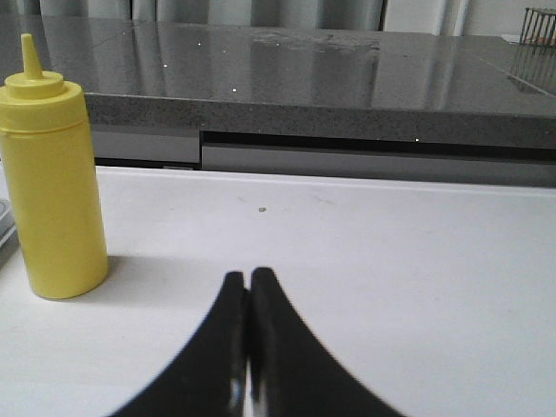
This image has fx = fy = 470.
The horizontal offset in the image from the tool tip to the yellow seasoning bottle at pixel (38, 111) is 140 millimeters to the left.
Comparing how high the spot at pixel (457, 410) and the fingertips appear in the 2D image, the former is lower.
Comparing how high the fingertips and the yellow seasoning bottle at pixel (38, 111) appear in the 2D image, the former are lower.
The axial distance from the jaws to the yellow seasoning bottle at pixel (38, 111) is 202 millimeters.
